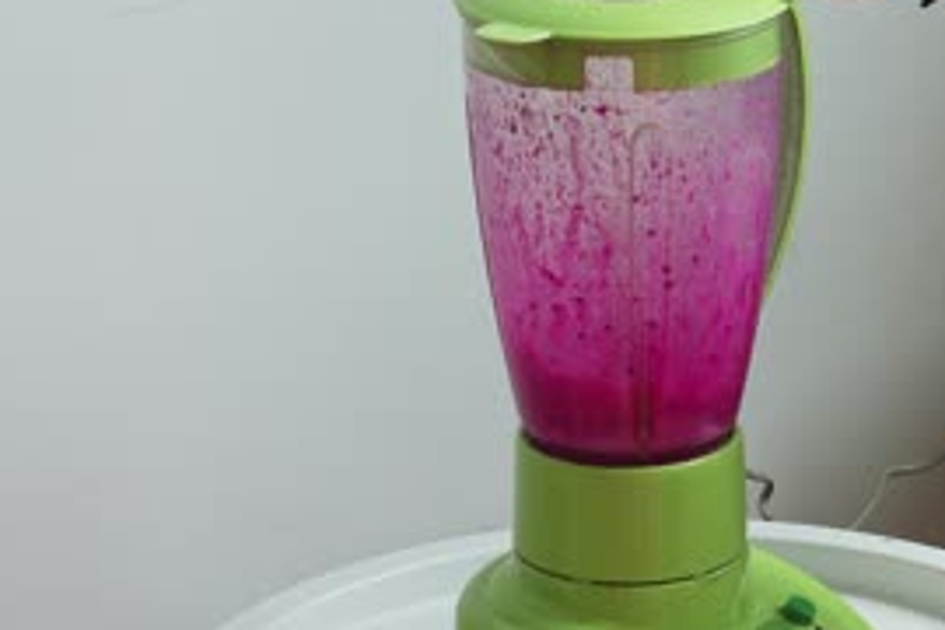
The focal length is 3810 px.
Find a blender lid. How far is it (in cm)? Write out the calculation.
Pixel: (617, 15)
Edge pixels: (456, 5), (778, 26)
Span in the image = sqrt((778 - 456)^2 + (26 - 5)^2) = 323 px
Actual span: about 14.1 cm
Depth = focal length * actual span / span in the image = 3810 * 14.1 / 323 = 166.3 cm
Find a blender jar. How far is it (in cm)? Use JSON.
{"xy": [628, 194], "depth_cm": 170.9}
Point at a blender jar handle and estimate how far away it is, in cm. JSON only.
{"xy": [799, 145], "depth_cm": 177.6}
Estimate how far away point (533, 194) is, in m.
1.725
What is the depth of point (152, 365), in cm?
206.0
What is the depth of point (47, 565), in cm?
204.8
